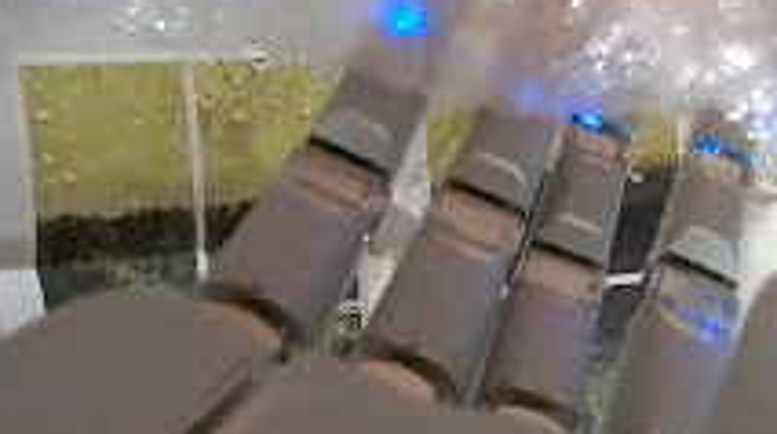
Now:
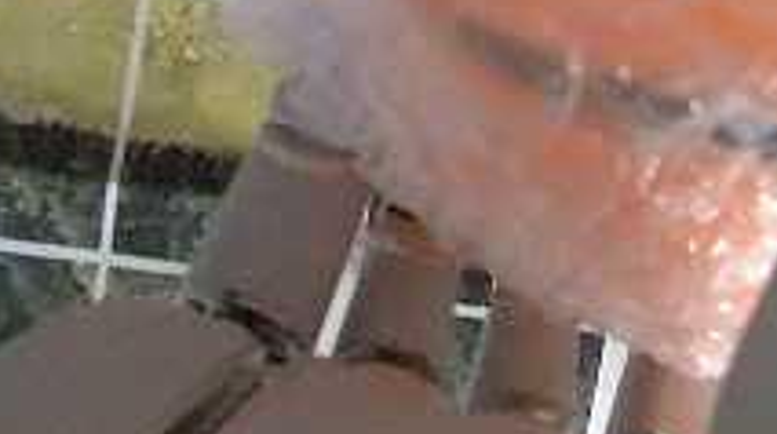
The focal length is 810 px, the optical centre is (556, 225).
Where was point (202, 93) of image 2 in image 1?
[258, 147]
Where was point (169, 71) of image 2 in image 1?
[225, 136]
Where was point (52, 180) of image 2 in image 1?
[150, 261]
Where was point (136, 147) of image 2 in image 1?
[213, 213]
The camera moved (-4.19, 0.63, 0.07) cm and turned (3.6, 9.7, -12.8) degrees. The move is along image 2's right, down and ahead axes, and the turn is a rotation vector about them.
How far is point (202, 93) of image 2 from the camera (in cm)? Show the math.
In image 1: (258, 147)
Lens distortion: small, but non-square pixels can throw off triangulation
Depth: about 38.5 cm
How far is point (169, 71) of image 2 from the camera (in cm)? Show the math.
In image 1: (225, 136)
Lens distortion: small, but non-square pixels can throw off triangulation
Depth: about 37.8 cm
